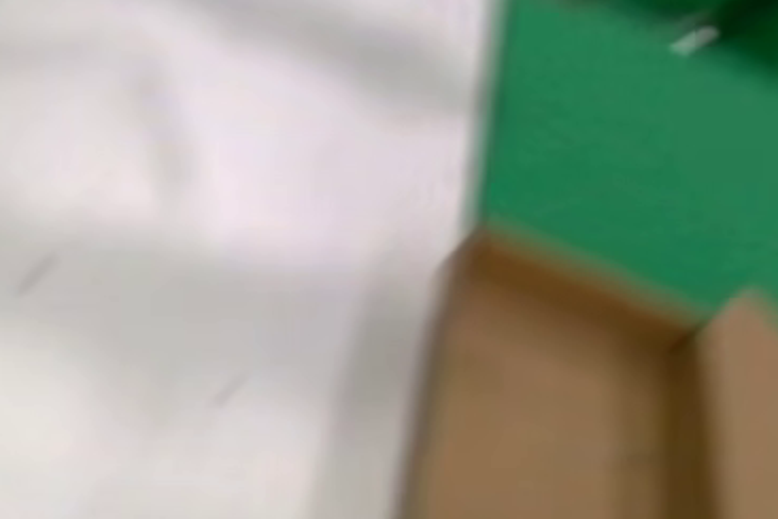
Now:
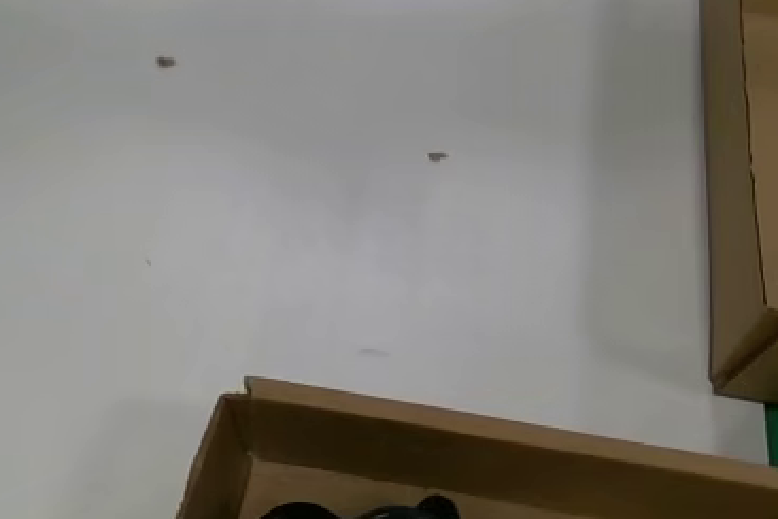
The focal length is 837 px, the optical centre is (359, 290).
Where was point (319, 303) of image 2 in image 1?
[118, 497]
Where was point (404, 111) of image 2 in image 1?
[209, 353]
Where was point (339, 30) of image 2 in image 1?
[172, 276]
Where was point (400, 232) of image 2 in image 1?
[187, 450]
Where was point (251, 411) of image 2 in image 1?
out of view
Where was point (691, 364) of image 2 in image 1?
out of view
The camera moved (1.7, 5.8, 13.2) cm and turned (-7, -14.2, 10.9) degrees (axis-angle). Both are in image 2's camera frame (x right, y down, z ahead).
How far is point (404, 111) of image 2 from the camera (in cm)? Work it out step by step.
Match in image 1: (209, 353)
Lens distortion: small
Corrected for the turn = (209, 353) rotated by (7, 14.2, -10.9) degrees = (422, 258)
Parallax in y = 258 - 111 = 147 px
Pixels from centre = 258 - 290 = -32 px
Depth = (focal length × move down - pixels from centre × move ahead) / parallax = (837 × 5.8 - (-32) × 13.2) / 147 = (4854.6 - (-422.4)) / 147 = 5277 / 147 = 35.9 cm
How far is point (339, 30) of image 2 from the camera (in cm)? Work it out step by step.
Match in image 1: (172, 276)
Lens distortion: small
Corrected for the turn = (172, 276) rotated by (7, 14.2, -10.9) degrees = (372, 190)
Parallax in y = 190 - 30 = 160 px
Pixels from centre = 190 - 290 = -100 px
Depth = (focal length × move down - pixels from centre × move ahead) / parallax = (837 × 5.8 - (-100) × 13.2) / 160 = (4854.6 - (-1320)) / 160 = 6174.6 / 160 = 38.6 cm
